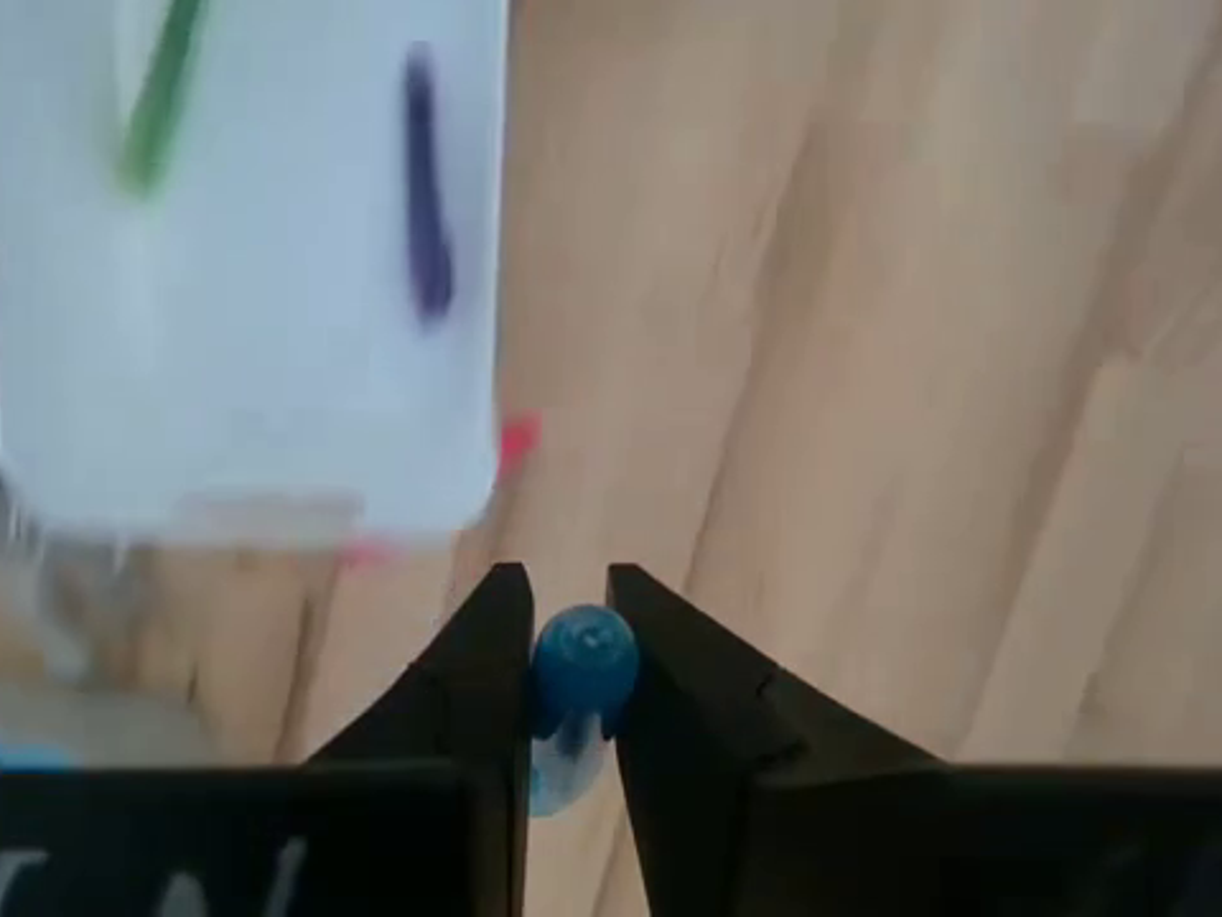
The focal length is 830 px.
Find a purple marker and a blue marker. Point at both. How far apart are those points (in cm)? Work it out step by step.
Purple marker: at (426, 225), depth ≈ 29.3 cm
Blue marker: at (584, 661), depth ≈ 8.1 cm
Gap across the image ≈ 11.0 cm
Depth gap = 29.3 - 8.1 = 21.2 cm
Straight-line distance = √(gap across the image² + depth gap²) = √(11.0² + 21.2²) = 23.9 cm
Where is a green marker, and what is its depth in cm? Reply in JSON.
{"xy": [161, 103], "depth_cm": 27.9}
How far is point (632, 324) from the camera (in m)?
0.31
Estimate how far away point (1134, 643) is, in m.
0.35
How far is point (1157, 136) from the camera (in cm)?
30.3
